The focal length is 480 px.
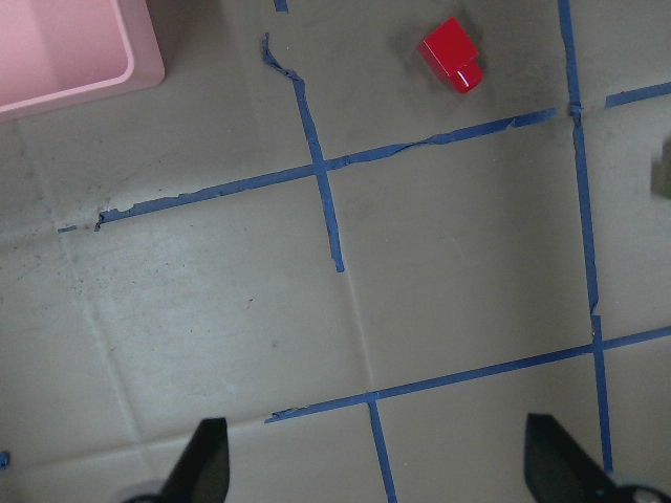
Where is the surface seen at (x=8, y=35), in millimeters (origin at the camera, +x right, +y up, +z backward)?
(-282, 181, -407)

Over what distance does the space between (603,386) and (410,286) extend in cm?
23.8

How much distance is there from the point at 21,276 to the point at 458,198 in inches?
16.61

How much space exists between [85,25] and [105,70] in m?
0.04

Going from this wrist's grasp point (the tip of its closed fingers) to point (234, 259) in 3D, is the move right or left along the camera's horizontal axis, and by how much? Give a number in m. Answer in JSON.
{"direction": "left", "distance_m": 0.114}

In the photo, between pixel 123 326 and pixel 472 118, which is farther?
pixel 123 326

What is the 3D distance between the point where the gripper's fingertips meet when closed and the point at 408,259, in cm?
31.8

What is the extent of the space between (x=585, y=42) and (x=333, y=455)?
18.54 inches

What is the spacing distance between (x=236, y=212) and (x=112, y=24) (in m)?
0.19

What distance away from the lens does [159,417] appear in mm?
500

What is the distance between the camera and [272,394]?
49.8 cm

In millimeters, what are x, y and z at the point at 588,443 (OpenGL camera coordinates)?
(269, -214, -527)

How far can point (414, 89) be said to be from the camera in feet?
1.42

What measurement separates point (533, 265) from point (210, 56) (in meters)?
0.36

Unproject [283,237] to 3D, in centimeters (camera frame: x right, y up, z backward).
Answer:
(-5.5, 1.0, -46.0)

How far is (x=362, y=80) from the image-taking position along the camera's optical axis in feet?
1.41

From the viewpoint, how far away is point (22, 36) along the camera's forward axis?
0.41m

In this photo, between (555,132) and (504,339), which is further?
(504,339)

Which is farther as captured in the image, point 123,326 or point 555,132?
point 123,326

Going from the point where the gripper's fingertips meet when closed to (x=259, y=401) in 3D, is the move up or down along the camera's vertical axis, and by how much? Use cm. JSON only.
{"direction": "down", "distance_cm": 9.9}

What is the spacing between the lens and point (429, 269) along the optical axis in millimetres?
472

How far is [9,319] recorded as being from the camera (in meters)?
0.47

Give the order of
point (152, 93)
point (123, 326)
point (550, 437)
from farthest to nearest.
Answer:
point (123, 326), point (152, 93), point (550, 437)

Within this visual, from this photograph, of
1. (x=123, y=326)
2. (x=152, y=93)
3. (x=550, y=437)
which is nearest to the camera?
(x=550, y=437)

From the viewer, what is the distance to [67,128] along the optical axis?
0.43 metres

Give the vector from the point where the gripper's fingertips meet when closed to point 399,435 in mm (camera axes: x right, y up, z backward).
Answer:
(51, -139, -355)

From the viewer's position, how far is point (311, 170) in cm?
44.6
